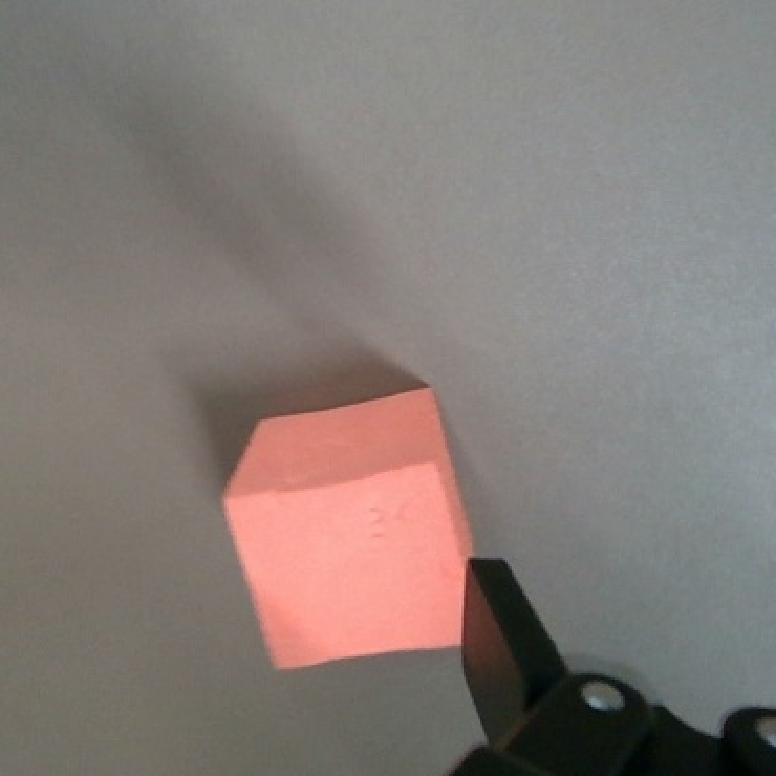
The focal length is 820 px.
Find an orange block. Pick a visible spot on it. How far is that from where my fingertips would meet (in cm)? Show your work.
Where the fingertips would meet: pixel (226, 603), depth ≈ 16.4 cm
Orange block: pixel (351, 529), depth ≈ 21.7 cm
Forward = object depth − fingertip depth = 21.7 − 16.4 = 5.3 cm
Right of the fingertips ≈ 3.0 cm
Down from the fingertips ≈ 0.0 cm
Straight-line distance = √(forward² + right² + down²) = √(5.3² + 3.0² + 0.0²) = 6.1 cm
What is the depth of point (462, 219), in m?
0.257
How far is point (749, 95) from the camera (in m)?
0.236
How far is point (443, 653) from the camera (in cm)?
28.7
